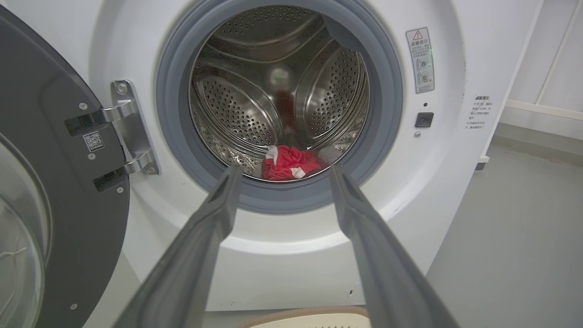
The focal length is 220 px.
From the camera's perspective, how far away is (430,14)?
257mm

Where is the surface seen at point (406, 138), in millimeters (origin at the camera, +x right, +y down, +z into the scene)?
(176, -30, 338)

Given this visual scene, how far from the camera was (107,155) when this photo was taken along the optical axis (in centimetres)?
26.9

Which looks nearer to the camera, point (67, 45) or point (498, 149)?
point (67, 45)

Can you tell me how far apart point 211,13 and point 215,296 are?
0.529 m

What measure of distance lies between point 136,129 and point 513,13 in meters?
0.497

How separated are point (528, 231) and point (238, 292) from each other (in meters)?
0.954

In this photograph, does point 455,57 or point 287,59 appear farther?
point 287,59

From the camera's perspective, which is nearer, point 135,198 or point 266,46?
point 135,198

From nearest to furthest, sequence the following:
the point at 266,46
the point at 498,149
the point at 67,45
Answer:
the point at 67,45, the point at 266,46, the point at 498,149

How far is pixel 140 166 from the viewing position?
1.031 ft

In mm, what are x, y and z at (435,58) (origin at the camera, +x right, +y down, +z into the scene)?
(187, -129, 283)

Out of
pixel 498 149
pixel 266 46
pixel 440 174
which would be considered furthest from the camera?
pixel 498 149

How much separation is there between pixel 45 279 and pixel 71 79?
0.222 meters

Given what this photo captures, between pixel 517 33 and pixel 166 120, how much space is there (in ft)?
1.513

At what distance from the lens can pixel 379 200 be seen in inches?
15.45

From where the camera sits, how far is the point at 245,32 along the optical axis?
0.624 meters

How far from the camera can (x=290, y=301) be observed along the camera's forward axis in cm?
50.6

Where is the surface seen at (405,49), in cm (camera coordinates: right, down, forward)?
(14.5, -13.7, 27.8)

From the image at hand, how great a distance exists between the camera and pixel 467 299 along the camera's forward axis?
0.548 m

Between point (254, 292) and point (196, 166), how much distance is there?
317 mm

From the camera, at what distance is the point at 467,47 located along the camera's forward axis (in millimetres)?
260

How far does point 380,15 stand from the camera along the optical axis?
0.851 ft
